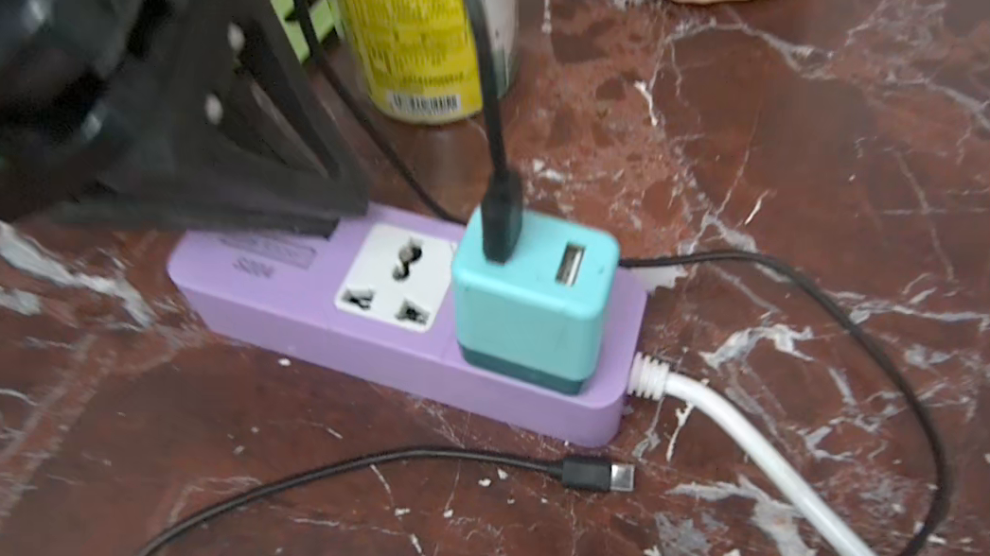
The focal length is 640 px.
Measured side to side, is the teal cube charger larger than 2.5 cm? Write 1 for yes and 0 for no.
1
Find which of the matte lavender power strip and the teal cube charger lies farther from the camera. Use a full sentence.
Ranking the matte lavender power strip and the teal cube charger by depth, the farther comes out as the matte lavender power strip.
